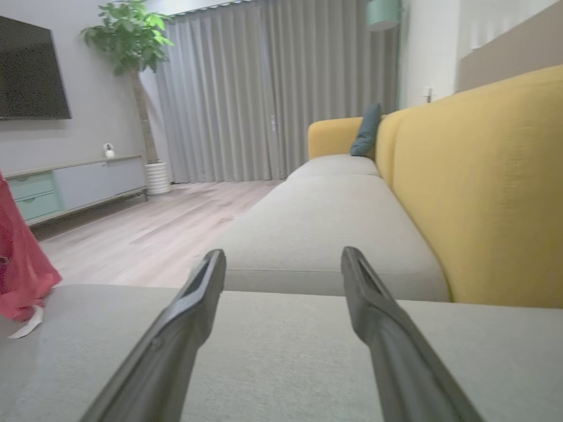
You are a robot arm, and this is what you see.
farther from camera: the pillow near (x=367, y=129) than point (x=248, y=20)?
no

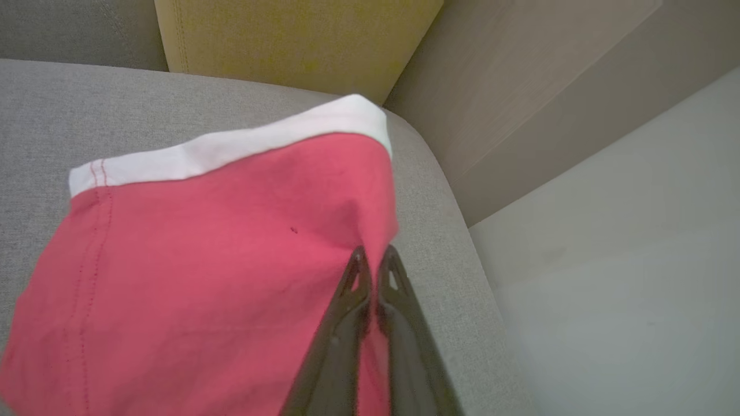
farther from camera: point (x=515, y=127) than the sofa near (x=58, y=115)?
yes

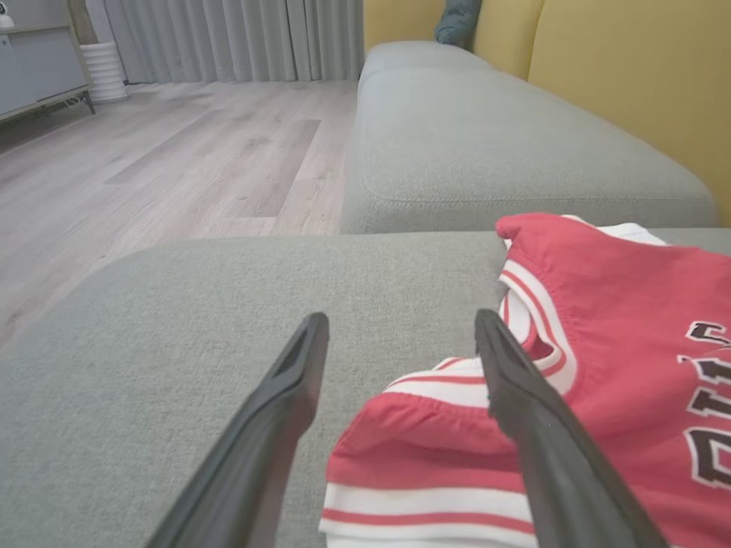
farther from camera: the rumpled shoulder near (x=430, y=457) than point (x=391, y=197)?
no

